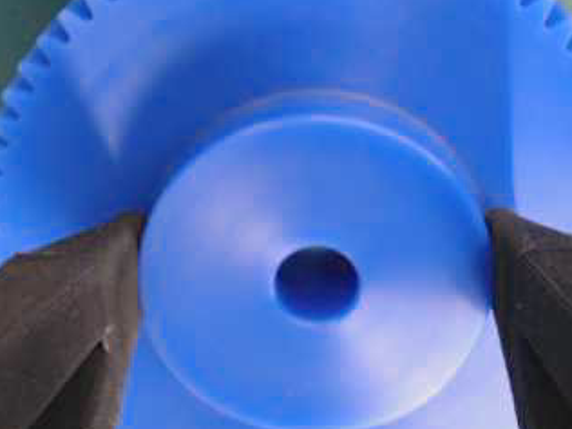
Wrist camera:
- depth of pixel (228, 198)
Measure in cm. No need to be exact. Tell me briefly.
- The distance from the camera to pixel (228, 198) is 15 cm.
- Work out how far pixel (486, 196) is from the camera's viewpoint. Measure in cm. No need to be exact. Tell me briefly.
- The camera is separated from pixel (486, 196) by 17 cm.
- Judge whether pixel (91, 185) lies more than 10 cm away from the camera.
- yes
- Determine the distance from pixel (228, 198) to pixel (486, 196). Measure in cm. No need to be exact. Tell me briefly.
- The vector from pixel (228, 198) to pixel (486, 196) has a length of 4 cm.
